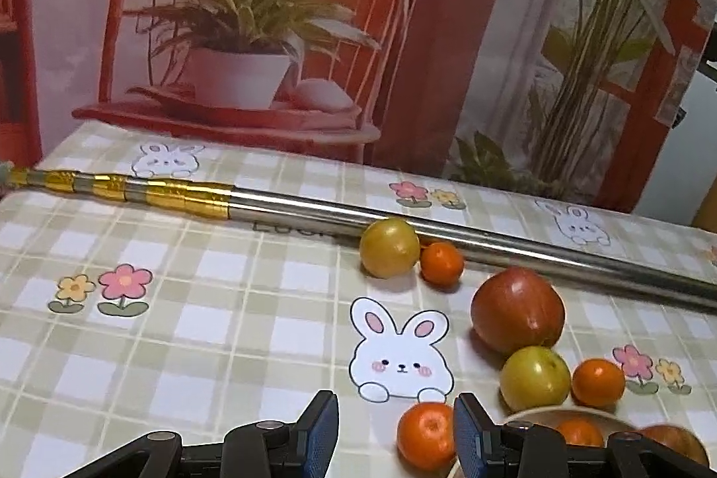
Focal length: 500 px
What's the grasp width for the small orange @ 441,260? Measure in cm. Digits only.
3.5
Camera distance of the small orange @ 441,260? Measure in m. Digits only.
0.396
